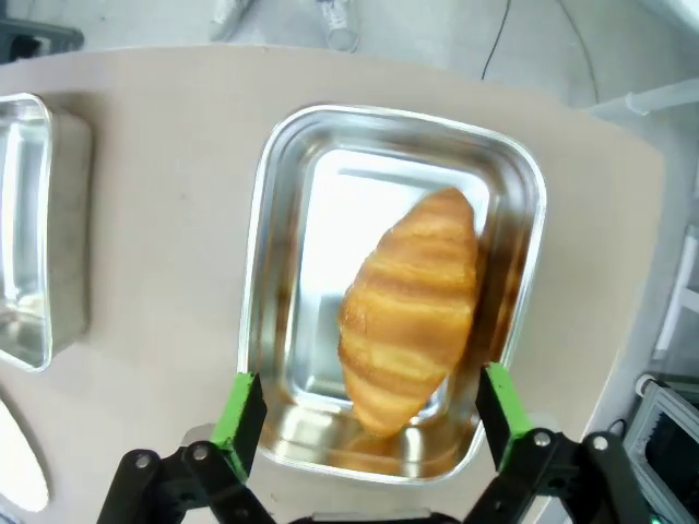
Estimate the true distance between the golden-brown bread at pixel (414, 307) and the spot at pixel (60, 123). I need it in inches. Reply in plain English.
Taking depth into account, the golden-brown bread at pixel (414, 307) and the spot at pixel (60, 123) are 9.0 inches apart.
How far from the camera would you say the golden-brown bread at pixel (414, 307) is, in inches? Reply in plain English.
The z-distance from the camera to the golden-brown bread at pixel (414, 307) is 7.3 inches.
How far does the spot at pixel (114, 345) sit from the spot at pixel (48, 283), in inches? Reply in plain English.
The spot at pixel (48, 283) and the spot at pixel (114, 345) sit about 3.1 inches from each other.
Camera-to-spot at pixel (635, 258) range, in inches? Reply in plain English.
The distance from the camera to the spot at pixel (635, 258) is 8.4 inches.
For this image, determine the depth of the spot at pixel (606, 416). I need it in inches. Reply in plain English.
The camera sees the spot at pixel (606, 416) at a depth of 45.3 inches.
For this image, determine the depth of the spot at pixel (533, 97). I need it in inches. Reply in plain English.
In camera coordinates, the spot at pixel (533, 97) has a depth of 7.8 inches.
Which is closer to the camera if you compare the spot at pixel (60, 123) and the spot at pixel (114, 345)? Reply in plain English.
Depth-wise, of the spot at pixel (60, 123) and the spot at pixel (114, 345), the nearer is the spot at pixel (60, 123).
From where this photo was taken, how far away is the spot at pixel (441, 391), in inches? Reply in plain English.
The spot at pixel (441, 391) has a depth from the camera of 9.3 inches.
